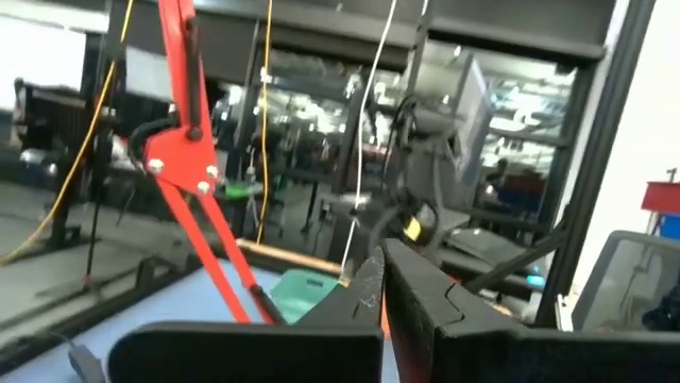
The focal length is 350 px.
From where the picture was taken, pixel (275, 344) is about 1.4 inches away.
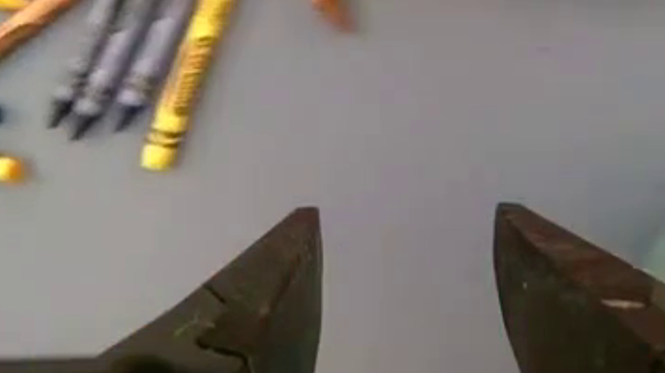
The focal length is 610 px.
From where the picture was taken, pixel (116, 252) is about 8.9 inches away.
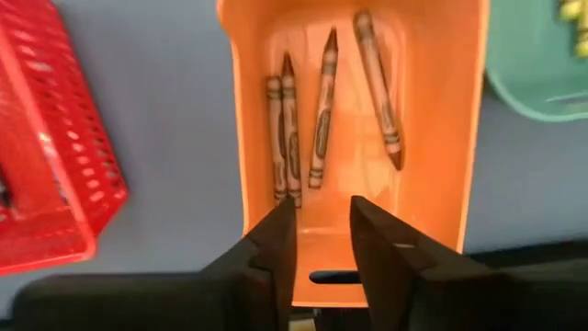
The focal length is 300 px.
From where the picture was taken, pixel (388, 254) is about 2.9 inches away.
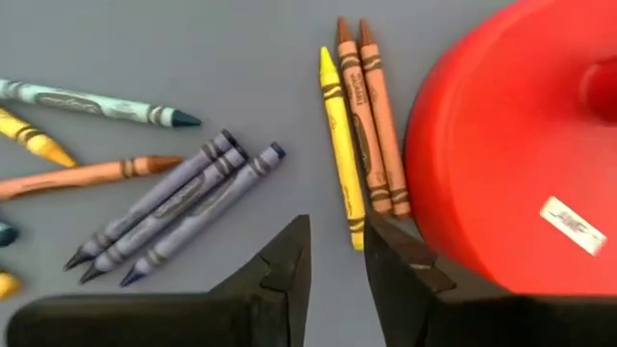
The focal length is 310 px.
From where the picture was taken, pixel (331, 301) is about 5.7 inches away.
